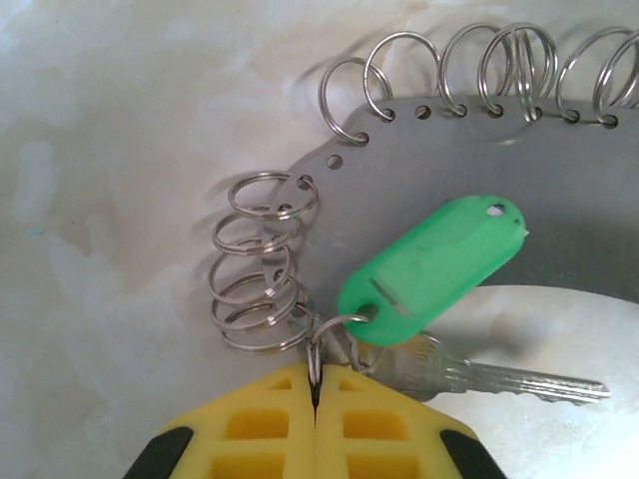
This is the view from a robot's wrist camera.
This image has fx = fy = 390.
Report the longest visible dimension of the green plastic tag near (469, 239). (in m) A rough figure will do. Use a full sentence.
The longest measurement of the green plastic tag near (469, 239) is around 0.05 m.
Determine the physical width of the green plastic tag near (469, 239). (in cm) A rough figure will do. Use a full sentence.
Edge to edge, the green plastic tag near (469, 239) spans 2 cm.
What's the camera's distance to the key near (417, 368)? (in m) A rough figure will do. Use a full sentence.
The camera is separated from the key near (417, 368) by 0.10 m.
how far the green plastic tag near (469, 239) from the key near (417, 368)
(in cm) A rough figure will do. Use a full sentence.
Measured in 3D, the distance from the green plastic tag near (469, 239) to the key near (417, 368) is 3 cm.
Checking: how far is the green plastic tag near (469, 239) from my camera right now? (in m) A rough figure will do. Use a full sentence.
The depth of the green plastic tag near (469, 239) is 0.09 m.
